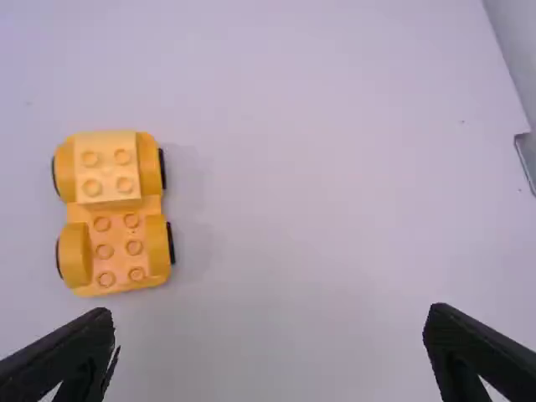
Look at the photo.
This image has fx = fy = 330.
Prompt: From the wrist camera view, how far is the car @ (114, 244) from the fingertips?
Response: 13.0 cm.

